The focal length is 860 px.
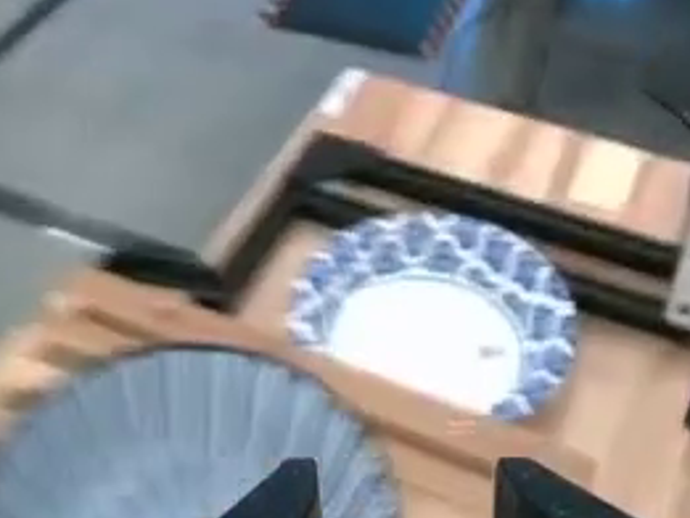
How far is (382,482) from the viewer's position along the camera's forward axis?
25.0 cm

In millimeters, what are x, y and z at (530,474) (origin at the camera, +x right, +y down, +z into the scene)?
(22, 25, 99)

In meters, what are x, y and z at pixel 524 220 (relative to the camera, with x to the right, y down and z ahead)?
(0.138, -0.028, 0.669)

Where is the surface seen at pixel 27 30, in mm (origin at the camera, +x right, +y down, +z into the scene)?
(-879, -627, 2426)

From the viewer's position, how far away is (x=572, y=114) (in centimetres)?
206.9

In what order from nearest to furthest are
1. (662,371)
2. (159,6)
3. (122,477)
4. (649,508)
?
(122,477) → (649,508) → (662,371) → (159,6)

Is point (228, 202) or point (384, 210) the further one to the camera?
point (228, 202)

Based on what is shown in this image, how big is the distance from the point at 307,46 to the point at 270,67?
141 millimetres

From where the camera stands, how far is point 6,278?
5.804 feet

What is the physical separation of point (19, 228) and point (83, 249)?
0.541ft

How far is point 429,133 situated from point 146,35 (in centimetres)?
182.9

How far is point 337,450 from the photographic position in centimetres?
26.3

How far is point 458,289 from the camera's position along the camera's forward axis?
2.067ft

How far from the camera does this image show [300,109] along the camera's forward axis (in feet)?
7.195

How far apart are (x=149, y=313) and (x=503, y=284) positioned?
11.72 inches

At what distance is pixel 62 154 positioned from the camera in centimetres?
205.0

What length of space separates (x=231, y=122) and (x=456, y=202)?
153.2cm

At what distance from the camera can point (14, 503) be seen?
24.0 centimetres

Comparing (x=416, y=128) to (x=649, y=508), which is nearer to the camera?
(x=649, y=508)

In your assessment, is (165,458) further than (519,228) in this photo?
No

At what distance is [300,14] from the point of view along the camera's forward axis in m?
2.505

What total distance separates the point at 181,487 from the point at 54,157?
190.4 cm

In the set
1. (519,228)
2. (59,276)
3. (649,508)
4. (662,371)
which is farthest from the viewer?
(59,276)
